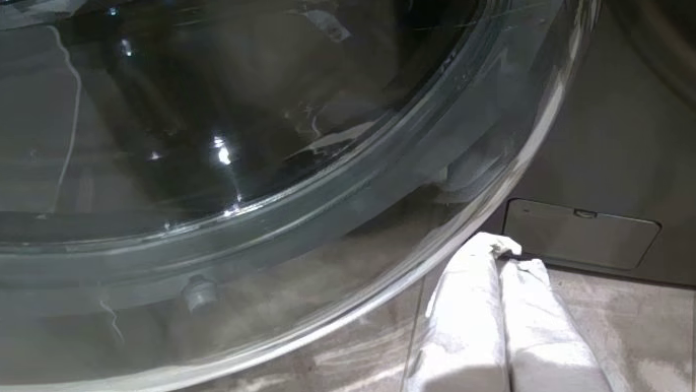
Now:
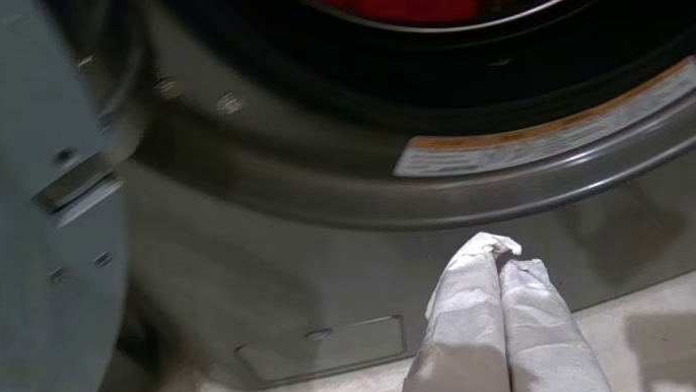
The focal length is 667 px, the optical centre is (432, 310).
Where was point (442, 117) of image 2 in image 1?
out of view
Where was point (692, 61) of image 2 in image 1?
out of view
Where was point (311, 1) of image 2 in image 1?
out of view
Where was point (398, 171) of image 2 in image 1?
out of view
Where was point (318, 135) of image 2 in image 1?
out of view
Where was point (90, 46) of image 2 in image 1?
out of view
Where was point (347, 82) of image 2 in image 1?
out of view
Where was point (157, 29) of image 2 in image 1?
out of view
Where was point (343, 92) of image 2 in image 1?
out of view
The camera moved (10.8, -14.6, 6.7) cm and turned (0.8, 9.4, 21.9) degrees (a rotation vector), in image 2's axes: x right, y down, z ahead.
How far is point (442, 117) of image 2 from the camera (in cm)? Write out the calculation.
Same point in image 1: out of view, so can't triangulate
Depth ≈ 47.8 cm
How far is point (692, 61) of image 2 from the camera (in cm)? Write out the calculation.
Same point in image 1: out of view, so can't triangulate
Depth ≈ 49.6 cm
